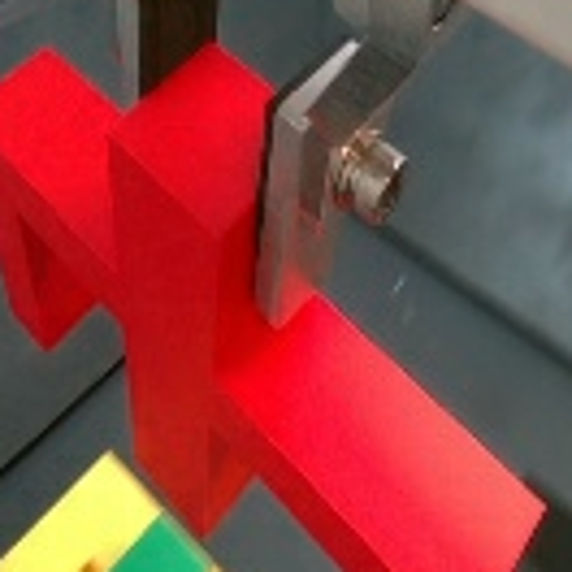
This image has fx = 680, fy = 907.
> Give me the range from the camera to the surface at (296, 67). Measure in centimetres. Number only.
69.4
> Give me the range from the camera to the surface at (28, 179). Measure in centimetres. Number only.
16.7
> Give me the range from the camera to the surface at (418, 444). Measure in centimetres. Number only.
14.4
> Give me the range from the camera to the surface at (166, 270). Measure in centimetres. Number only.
13.7
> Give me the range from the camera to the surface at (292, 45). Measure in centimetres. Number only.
69.2
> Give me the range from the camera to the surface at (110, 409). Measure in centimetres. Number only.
50.5
